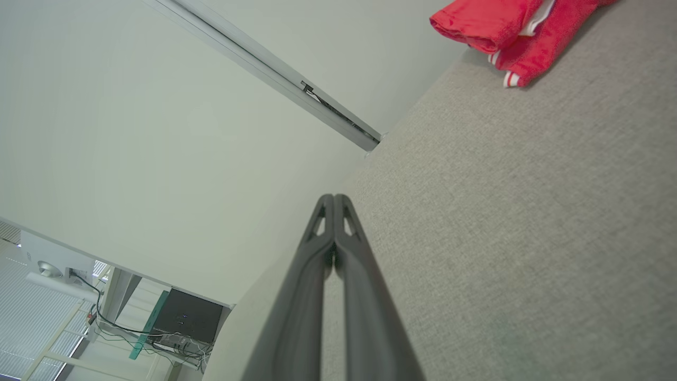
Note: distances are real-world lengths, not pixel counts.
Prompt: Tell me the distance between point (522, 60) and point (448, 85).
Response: approximately 0.125 m

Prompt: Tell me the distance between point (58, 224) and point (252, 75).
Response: approximately 0.967 m

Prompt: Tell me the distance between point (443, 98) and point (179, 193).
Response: approximately 0.852 m

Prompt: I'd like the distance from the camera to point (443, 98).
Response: approximately 0.333 m

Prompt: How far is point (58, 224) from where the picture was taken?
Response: approximately 0.917 m

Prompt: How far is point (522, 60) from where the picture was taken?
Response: approximately 0.218 m

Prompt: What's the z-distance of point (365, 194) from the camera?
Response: approximately 0.367 m

